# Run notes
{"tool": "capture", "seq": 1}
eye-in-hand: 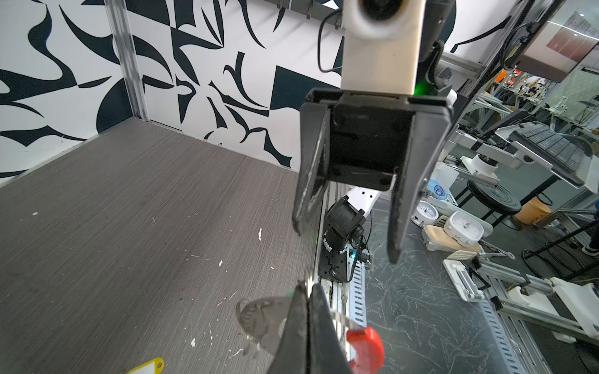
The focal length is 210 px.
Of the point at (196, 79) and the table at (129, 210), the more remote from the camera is the point at (196, 79).
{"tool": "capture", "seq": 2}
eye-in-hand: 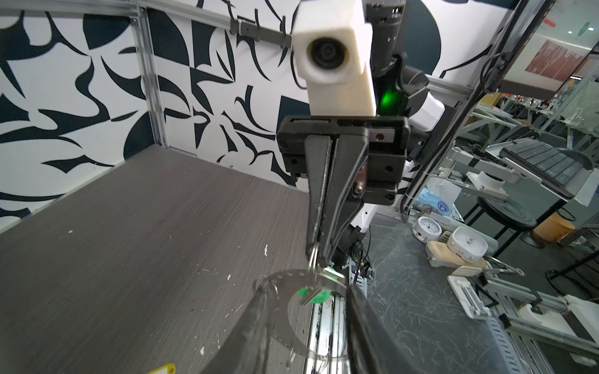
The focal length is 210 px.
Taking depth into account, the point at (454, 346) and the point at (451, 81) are sixty-four centimetres apart.
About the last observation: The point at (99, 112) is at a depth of sixty-three centimetres.
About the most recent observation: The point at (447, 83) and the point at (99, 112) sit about one hundred two centimetres from each other.
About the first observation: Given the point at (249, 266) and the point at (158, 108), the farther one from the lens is the point at (158, 108).
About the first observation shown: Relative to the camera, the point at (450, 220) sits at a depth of sixty-five centimetres.
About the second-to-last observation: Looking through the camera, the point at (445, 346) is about forty-six centimetres away.
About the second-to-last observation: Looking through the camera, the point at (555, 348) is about fifty-three centimetres away.
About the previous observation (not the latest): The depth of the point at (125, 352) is thirty-three centimetres.
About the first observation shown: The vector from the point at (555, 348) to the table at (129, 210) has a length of one hundred ten centimetres.
